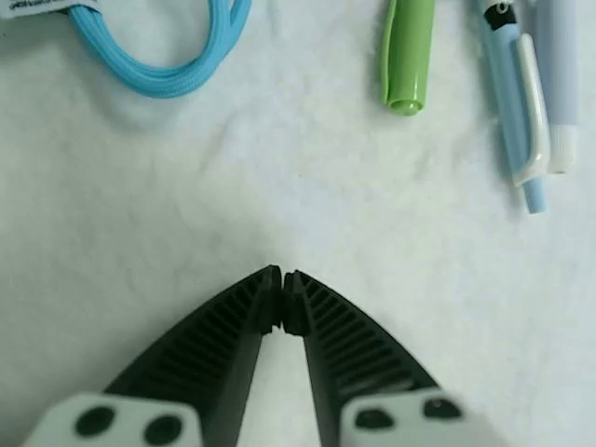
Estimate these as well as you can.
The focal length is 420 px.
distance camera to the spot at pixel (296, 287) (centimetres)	12.5
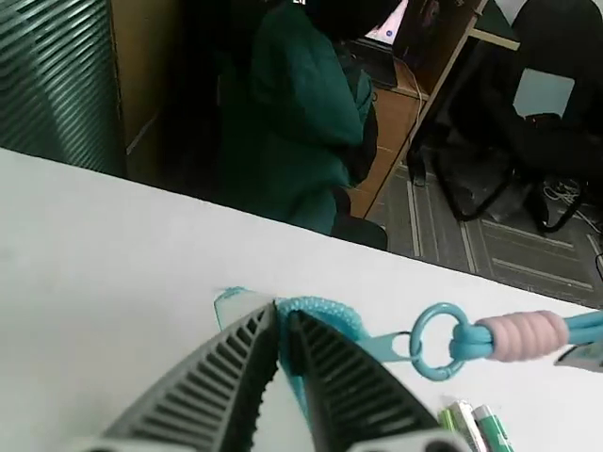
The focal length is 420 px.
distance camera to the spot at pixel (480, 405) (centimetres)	44.6
